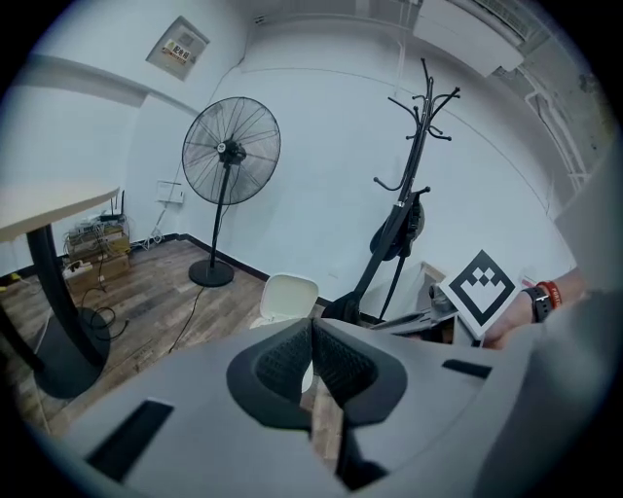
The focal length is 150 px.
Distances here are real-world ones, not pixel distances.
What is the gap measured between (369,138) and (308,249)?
45.74 inches

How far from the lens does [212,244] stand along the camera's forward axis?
1.195 m

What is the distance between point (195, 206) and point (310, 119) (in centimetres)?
165.3

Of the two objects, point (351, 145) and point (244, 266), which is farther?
point (244, 266)

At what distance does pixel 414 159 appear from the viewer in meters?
0.584

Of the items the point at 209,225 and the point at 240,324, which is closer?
the point at 240,324

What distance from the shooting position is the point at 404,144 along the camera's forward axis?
105.3 cm

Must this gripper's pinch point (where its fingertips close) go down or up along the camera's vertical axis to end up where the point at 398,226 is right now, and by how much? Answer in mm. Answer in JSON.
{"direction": "up", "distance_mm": 143}

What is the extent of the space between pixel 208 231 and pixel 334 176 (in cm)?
154.6

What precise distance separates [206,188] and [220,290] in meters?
0.870

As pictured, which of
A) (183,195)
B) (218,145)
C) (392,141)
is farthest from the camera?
(183,195)

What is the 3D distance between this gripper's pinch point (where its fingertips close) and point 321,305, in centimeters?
147.1

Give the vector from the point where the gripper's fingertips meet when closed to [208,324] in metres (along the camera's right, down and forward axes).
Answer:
(-0.703, 0.469, 0.692)

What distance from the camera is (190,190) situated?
4.818 ft

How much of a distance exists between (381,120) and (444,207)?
1013mm

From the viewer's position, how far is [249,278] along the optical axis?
1468 mm

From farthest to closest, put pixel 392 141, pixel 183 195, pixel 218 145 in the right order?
pixel 183 195 → pixel 392 141 → pixel 218 145

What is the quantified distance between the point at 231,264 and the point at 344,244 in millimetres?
1260

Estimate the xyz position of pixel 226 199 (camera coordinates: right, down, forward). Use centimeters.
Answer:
(-68.6, -36.6, 104.9)

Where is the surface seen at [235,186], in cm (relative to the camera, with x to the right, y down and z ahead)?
(-61.5, -47.3, 104.6)

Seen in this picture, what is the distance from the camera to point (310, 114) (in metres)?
1.132

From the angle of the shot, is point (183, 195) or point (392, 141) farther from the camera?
point (183, 195)

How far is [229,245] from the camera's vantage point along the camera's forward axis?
60.57 inches

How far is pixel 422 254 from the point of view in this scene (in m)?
1.247

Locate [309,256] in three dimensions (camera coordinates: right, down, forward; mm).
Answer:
(-39, 96, 1399)

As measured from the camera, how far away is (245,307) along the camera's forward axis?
1085 millimetres

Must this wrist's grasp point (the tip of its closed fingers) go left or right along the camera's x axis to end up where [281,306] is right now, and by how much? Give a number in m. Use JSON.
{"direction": "left", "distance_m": 0.131}
